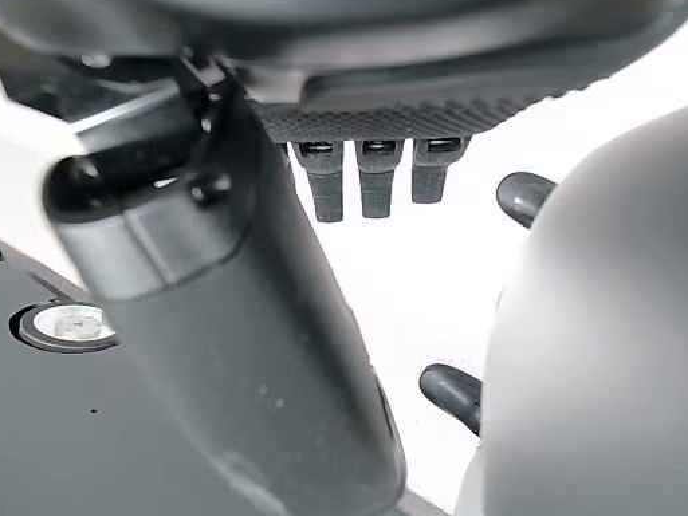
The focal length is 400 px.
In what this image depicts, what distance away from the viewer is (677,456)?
56mm

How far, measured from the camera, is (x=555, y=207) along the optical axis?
8.5 centimetres

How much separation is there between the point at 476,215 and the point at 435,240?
0.069 metres

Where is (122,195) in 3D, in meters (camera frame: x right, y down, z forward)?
(-0.033, -0.009, 0.059)

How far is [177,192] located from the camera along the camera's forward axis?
2.17 inches

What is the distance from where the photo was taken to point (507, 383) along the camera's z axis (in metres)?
0.085

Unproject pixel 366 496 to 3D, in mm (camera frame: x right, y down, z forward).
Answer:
(5, 59, 101)

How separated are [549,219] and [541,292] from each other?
0.016 metres

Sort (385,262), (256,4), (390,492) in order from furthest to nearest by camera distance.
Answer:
1. (385,262)
2. (390,492)
3. (256,4)

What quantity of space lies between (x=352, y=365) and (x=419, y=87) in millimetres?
55

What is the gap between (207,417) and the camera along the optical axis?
7.5cm

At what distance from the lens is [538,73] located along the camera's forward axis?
62 mm

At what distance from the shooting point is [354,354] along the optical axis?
0.088 metres

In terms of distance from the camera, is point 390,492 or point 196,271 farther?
point 390,492

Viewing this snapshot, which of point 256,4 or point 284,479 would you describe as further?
point 284,479

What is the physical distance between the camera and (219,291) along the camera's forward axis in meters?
0.062

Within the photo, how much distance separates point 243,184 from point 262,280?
0.62 inches

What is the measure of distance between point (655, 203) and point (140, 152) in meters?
0.082

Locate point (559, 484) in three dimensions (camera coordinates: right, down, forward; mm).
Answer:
(38, 40, 73)

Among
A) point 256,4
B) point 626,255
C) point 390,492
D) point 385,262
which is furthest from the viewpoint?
point 385,262

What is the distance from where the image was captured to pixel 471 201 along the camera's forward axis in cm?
58.7

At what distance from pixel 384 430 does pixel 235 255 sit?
0.065 metres
